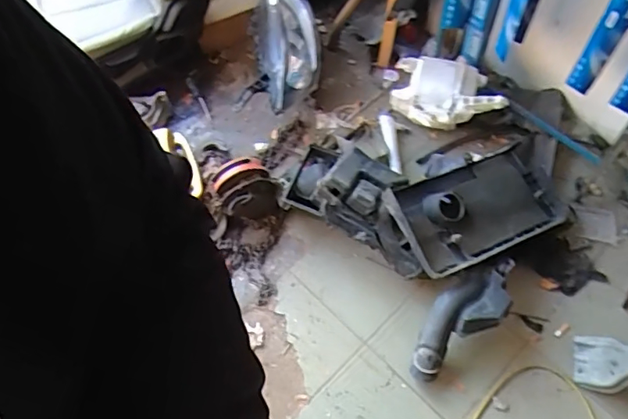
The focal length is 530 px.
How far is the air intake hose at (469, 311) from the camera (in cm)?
139.2
